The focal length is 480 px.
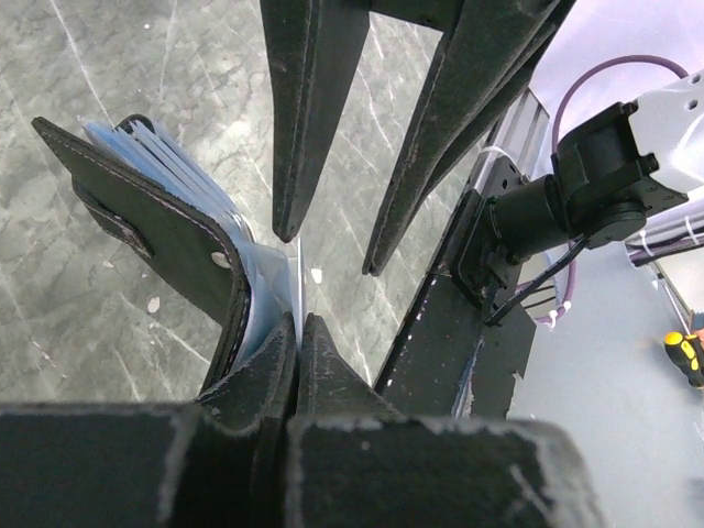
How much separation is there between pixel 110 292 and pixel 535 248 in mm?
348

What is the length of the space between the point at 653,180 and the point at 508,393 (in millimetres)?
188

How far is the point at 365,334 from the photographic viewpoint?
31.3 centimetres

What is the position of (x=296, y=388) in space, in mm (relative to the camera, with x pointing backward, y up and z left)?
(-89, -24, 11)

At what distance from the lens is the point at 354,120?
0.380 metres

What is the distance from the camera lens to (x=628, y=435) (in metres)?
0.513

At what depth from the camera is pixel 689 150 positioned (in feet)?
1.041

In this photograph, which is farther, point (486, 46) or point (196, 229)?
point (196, 229)

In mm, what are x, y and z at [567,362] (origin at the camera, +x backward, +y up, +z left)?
(-473, -96, -209)

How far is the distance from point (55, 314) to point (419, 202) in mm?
167

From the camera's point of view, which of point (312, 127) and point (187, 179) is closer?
point (312, 127)

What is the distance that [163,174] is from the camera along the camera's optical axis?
0.141m

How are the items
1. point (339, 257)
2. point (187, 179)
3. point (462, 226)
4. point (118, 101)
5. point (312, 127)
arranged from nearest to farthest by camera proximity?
point (312, 127) → point (187, 179) → point (118, 101) → point (339, 257) → point (462, 226)

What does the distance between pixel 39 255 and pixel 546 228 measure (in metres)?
0.367

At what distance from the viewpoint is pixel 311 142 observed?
4.86 inches

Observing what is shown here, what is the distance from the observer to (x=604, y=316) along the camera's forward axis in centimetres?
57.0

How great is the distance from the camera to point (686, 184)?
1.095 ft
